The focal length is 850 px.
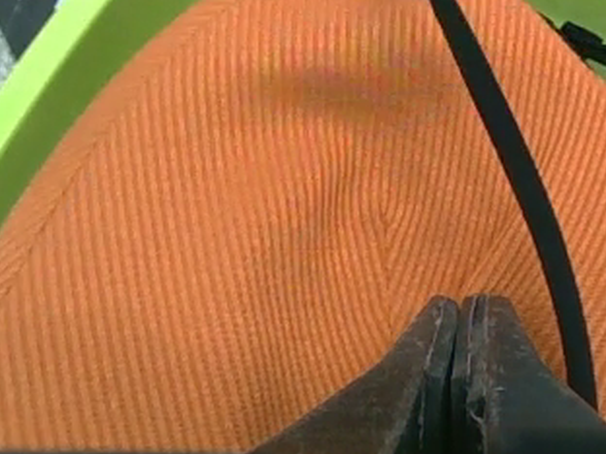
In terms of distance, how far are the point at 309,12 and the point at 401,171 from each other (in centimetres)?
3.6

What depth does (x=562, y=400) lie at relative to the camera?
8.9 cm

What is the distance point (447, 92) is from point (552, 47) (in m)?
0.022

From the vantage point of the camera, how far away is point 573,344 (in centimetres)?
12.3

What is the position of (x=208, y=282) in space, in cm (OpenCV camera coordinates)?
(-1.4, 0.9, 14.5)

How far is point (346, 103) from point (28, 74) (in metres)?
0.079

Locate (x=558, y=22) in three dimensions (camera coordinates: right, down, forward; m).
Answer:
(0.083, -0.068, 0.265)

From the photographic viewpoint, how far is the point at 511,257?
5.57 inches

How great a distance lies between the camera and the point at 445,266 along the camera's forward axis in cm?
14.7

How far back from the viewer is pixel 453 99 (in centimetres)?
15.5

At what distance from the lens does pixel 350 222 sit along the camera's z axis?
154mm

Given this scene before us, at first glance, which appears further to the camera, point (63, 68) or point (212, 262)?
point (63, 68)

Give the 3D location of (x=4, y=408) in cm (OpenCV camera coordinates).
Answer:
(-4.3, 2.7, 13.9)

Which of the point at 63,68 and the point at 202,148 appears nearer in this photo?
the point at 202,148

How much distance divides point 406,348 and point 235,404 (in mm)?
38

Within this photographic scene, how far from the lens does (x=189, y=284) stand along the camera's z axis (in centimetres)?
14.5

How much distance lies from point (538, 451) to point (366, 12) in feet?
0.461

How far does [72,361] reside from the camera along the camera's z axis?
0.462ft

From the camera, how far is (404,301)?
0.148 meters

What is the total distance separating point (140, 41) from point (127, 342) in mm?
101

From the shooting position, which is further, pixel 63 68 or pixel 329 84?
pixel 63 68
